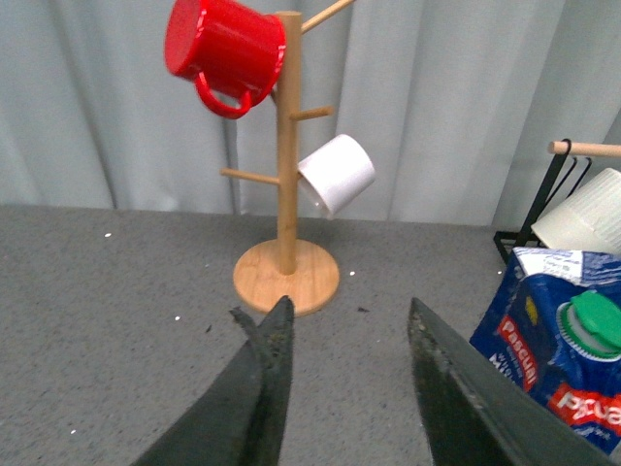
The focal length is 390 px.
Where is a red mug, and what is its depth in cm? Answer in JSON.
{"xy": [223, 46], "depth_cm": 27.4}
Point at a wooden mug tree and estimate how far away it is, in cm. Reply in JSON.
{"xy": [289, 266], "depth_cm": 47.2}
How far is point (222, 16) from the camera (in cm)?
27.1
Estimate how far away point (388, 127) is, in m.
0.508
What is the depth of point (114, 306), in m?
0.441
